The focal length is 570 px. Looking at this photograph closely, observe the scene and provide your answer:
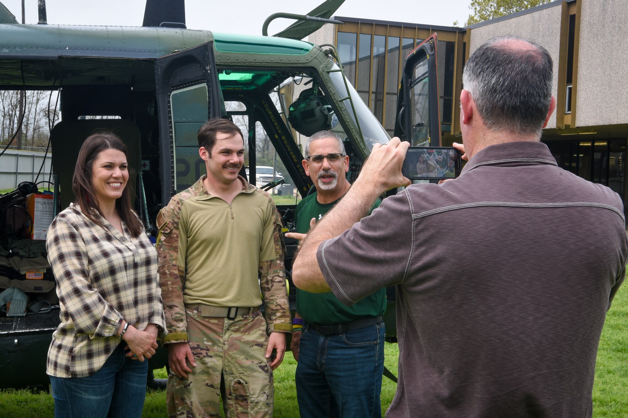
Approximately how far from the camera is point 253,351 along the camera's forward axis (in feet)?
8.97

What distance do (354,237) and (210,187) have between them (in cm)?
161

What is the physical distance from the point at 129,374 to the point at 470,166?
6.27ft

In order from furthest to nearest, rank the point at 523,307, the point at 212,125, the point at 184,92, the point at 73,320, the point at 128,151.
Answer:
the point at 128,151 > the point at 184,92 > the point at 212,125 > the point at 73,320 > the point at 523,307

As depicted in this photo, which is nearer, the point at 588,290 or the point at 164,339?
the point at 588,290

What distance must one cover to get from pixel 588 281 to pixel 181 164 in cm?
270

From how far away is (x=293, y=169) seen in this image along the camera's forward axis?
5121 mm

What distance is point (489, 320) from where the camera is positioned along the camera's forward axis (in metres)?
1.24

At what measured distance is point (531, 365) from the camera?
4.02 ft

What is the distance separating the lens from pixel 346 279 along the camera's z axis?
1395 millimetres

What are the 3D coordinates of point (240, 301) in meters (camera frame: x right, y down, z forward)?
(-0.35, 0.44, 2.72)

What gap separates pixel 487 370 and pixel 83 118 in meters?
4.45

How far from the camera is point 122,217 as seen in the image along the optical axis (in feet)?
8.89

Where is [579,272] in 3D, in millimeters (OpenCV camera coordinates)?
(573, 137, 1223)

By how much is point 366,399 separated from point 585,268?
172cm

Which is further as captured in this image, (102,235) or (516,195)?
(102,235)

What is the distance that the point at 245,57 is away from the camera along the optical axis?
12.5 ft

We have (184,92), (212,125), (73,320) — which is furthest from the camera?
(184,92)

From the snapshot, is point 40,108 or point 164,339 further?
point 40,108

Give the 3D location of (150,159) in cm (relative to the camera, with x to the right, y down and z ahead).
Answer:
(-147, -44, 509)

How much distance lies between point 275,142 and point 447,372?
4.04m

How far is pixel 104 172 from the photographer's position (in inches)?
103

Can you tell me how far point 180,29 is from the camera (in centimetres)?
378
